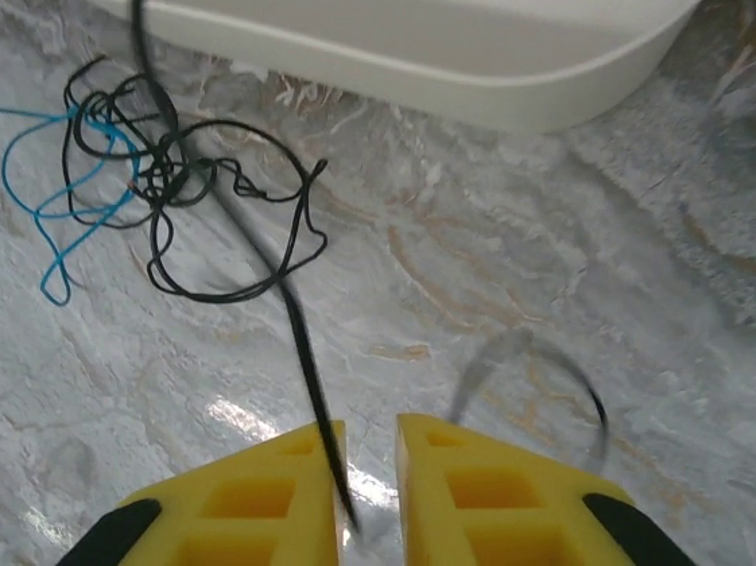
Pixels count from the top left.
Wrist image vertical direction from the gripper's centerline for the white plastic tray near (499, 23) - up
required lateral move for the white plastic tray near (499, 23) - right
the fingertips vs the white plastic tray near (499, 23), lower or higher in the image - lower
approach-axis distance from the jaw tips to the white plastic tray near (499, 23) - 5.8 inches
